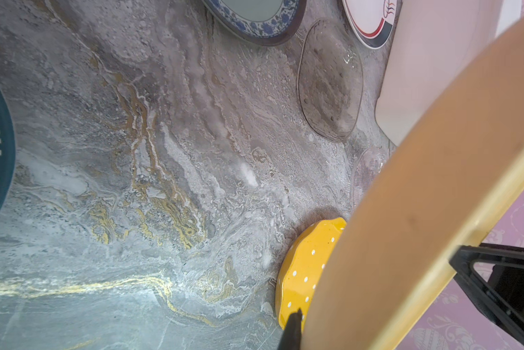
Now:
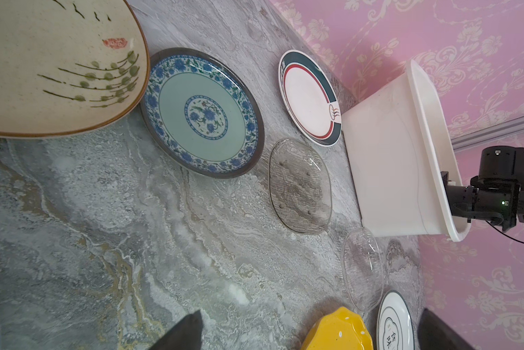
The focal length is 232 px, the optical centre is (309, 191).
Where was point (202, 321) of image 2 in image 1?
[212, 187]
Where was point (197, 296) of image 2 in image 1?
[210, 163]
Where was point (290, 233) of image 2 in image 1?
[309, 133]
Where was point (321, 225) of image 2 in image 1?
[341, 135]
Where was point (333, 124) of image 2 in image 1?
[384, 23]
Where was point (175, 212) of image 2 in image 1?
[195, 66]
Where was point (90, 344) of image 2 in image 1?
[106, 172]
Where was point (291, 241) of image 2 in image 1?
[308, 142]
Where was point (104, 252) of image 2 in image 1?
[118, 83]
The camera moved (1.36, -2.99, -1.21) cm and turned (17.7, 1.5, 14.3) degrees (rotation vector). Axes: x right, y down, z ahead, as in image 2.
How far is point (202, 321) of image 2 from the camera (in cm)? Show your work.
Match in image 1: (212, 187)
Lens distortion: small, but non-square pixels can throw off triangulation
Depth ≈ 23.9 cm
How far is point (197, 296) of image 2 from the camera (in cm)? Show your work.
Match in image 1: (210, 163)
Lens distortion: small, but non-square pixels can throw off triangulation
Depth ≈ 24.1 cm
